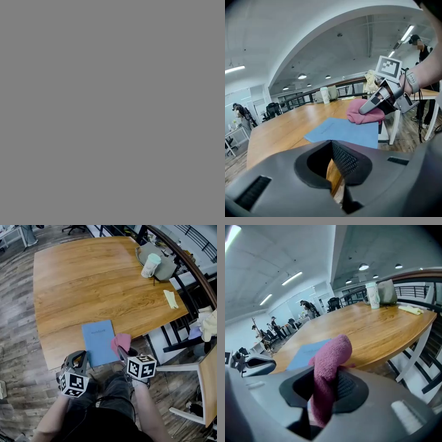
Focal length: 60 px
**Question:** Farther one, the cloth at x=327, y=373 or the book at x=306, y=351?
A. the book
B. the cloth
**Answer:** A

**Question:** need distance the book at x=306, y=351 to the cloth at x=327, y=373
**Answer:** 0.2 m

**Question:** How far is the surface at x=274, y=333 from me, looking through this camera?
A. 0.4 m
B. 1.9 m
C. 3.9 m
D. 0.9 m
**Answer:** C

**Question:** Please report the distance between the lens and the surface at x=330, y=301.
A. 4.6 m
B. 1.4 m
C. 8.2 m
D. 2.6 m
**Answer:** D

